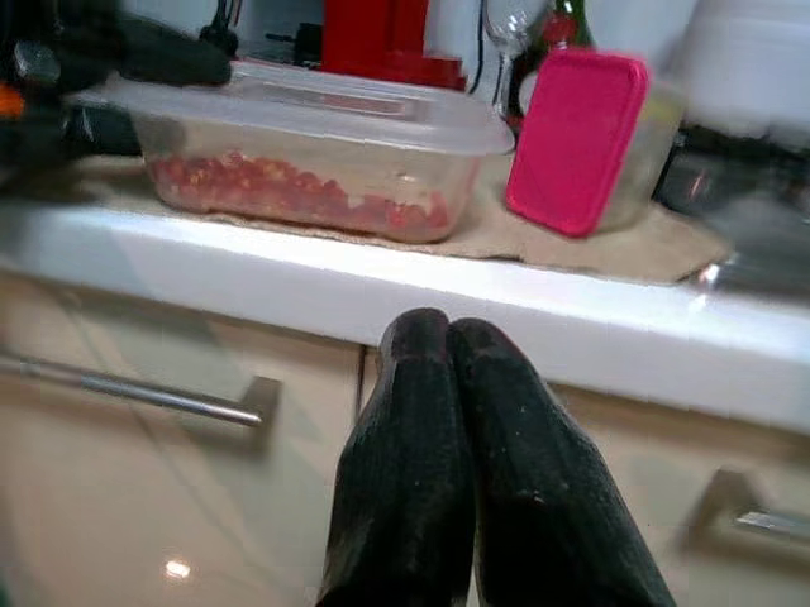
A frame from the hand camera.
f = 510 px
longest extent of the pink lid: 9 cm.
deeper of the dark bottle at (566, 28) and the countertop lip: The dark bottle.
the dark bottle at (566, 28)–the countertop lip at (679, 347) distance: 48 cm.
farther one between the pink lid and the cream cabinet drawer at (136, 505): The cream cabinet drawer.
